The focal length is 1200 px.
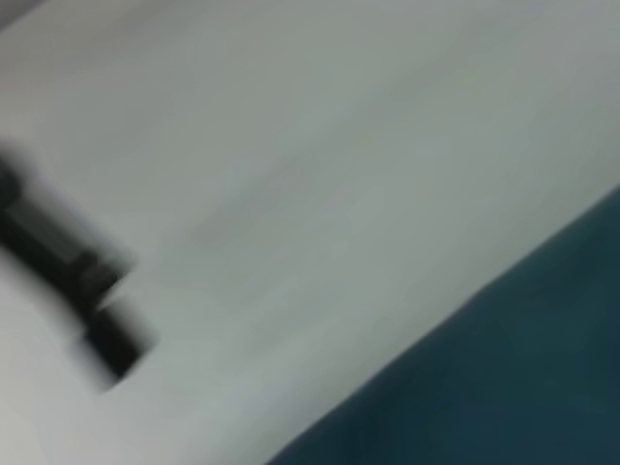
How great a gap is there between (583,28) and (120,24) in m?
0.309

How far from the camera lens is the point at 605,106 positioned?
1.599ft

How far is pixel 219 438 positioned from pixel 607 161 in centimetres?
18.3

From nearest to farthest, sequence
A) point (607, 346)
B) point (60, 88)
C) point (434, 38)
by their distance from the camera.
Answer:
point (607, 346) < point (434, 38) < point (60, 88)

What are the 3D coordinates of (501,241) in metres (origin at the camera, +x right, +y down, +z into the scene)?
(0.074, 0.003, 0.459)

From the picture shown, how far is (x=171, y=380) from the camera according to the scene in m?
0.488

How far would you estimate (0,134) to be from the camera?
0.700 m

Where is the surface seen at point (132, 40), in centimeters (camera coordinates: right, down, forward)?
(-10.3, -11.1, 70.8)

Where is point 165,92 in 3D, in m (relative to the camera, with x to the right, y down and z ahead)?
(-0.077, -0.075, 0.651)

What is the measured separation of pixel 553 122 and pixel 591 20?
2.55 inches

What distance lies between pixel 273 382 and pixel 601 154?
156 mm

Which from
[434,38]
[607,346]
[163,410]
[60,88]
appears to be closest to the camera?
[607,346]

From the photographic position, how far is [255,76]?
623 millimetres

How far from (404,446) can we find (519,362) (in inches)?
1.93

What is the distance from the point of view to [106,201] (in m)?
0.602

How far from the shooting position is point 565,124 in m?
0.490

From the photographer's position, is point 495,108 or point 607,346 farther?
point 495,108

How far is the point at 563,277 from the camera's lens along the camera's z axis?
1.397ft

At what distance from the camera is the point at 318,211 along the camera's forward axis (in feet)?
1.712

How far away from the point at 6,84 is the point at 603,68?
0.386 m

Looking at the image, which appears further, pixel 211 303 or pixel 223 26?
pixel 223 26

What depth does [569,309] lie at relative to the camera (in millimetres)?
415

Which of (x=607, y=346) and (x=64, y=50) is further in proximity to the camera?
(x=64, y=50)
